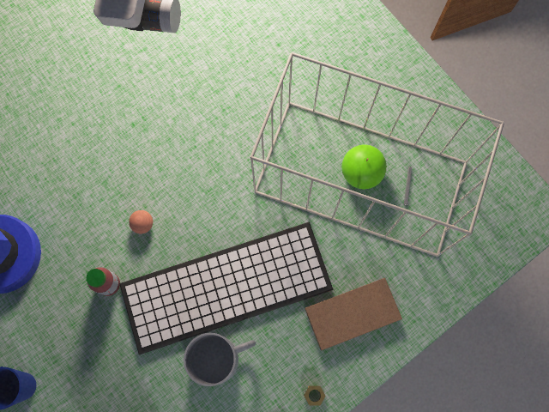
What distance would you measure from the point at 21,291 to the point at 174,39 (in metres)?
0.558

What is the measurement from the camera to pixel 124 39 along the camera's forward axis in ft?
4.192

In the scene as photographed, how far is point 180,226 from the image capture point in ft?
3.890

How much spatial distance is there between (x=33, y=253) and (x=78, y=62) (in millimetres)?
389

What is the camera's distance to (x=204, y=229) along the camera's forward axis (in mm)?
1184

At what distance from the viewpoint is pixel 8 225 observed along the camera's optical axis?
115.0 centimetres

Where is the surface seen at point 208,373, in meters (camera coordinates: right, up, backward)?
(-0.114, -0.291, -1.118)

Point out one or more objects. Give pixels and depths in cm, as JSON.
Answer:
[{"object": "keyboard", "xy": [225, 287], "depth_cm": 114.1}, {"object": "cup", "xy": [13, 385], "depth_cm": 111.3}]

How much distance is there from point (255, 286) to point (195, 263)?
0.376 ft

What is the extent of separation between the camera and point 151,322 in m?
1.130

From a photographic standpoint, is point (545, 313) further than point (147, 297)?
Yes

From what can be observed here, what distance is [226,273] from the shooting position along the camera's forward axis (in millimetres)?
1148

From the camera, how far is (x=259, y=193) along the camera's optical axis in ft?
3.920

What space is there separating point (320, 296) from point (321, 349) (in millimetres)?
96

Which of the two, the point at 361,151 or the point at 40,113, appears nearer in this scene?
the point at 361,151

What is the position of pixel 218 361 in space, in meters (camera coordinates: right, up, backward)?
(-0.098, -0.271, -1.123)

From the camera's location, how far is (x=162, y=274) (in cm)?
115.0

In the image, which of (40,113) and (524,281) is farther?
(524,281)
